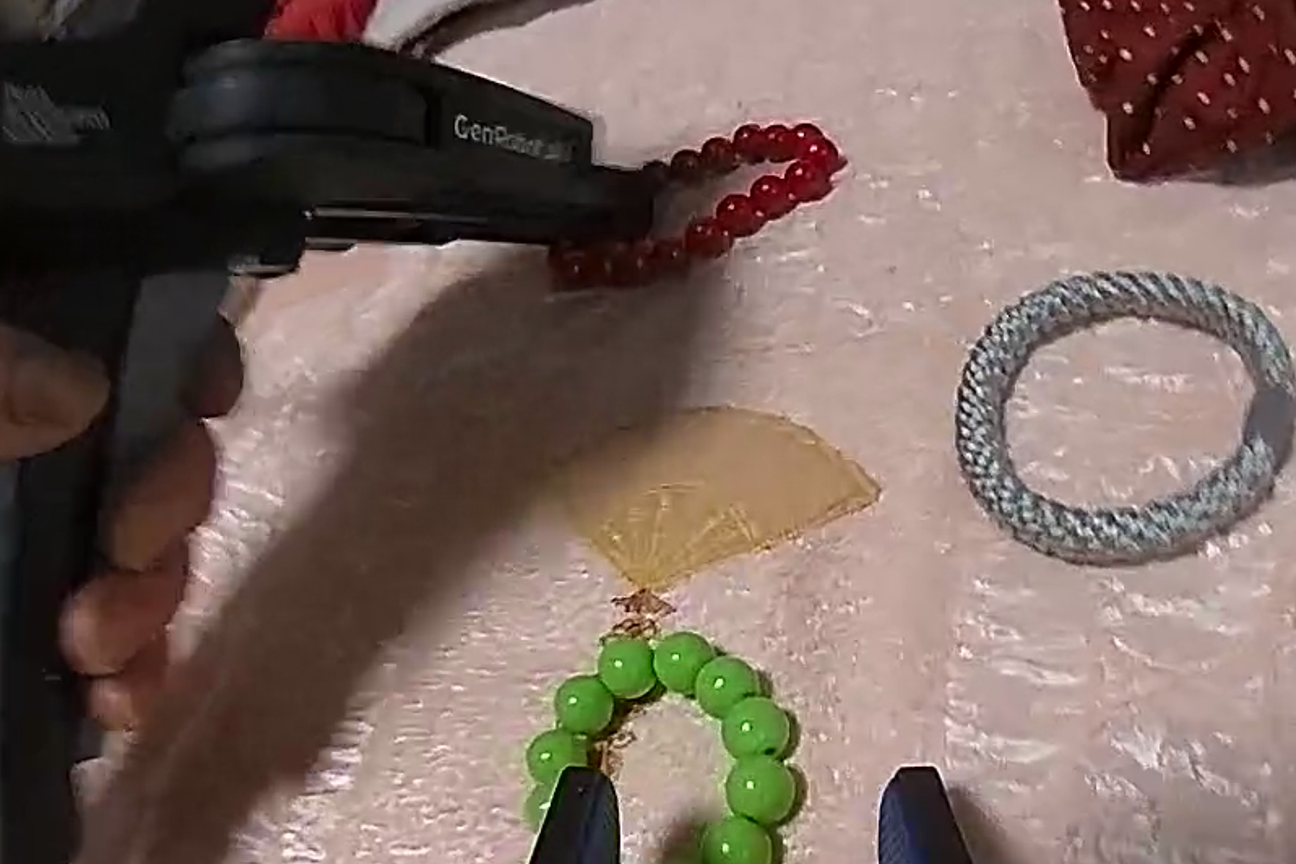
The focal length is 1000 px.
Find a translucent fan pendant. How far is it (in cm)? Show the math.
Pixel: (723, 499)
Opposite edges: (582, 536), (825, 440)
Apparent size = √((825 − 582)² + (536 − 440)²) = 261 px
Real size ≈ 4.8 cm
Distance from the camera = focal length × real size ÷ apparent size = 1000 × 4.8 ÷ 261 = 18.4 cm
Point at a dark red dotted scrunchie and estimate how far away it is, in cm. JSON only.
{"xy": [1259, 60], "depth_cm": 16.0}
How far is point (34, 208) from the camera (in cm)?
9.8
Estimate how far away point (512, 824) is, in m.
0.15
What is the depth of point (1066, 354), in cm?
16.4
